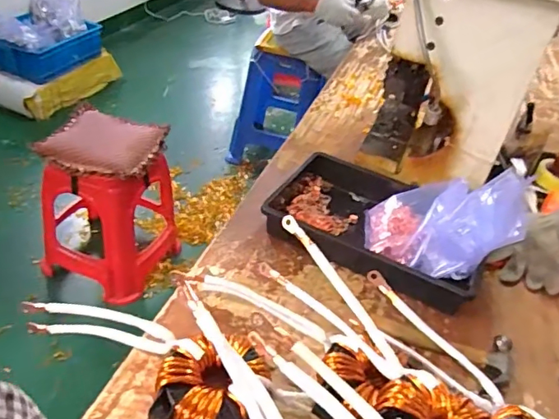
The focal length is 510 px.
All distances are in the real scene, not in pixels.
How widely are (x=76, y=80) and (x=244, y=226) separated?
5.917 ft

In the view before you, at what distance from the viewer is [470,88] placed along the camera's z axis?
88.6cm

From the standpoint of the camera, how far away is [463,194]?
81.6cm

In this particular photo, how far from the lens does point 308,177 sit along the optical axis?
3.349ft

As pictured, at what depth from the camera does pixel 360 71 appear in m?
1.532

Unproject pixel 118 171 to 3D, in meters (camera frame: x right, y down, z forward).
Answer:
(-0.430, -0.102, 1.354)

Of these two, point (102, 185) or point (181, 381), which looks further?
point (102, 185)

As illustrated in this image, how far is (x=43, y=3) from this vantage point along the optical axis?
7.640 feet

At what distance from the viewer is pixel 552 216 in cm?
90.7

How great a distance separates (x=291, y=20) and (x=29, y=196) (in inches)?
45.12

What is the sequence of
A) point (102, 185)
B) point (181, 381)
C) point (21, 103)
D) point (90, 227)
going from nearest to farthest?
point (181, 381)
point (102, 185)
point (90, 227)
point (21, 103)

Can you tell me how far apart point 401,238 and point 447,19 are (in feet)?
1.202

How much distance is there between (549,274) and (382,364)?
1.432 ft

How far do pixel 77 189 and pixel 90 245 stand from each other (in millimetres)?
414

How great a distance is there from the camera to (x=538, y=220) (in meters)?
0.916

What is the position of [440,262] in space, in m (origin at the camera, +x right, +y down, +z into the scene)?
(0.255, 0.084, 0.818)

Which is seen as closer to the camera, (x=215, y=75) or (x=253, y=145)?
(x=253, y=145)

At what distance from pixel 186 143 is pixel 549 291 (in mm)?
1808

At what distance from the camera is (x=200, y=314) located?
652 mm

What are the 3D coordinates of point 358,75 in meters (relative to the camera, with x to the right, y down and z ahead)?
(0.231, -0.393, 1.514)

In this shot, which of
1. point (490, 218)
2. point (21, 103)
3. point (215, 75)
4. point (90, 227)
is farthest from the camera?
point (215, 75)

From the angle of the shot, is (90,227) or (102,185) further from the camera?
(90,227)

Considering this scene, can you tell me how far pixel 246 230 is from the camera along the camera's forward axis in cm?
90.1
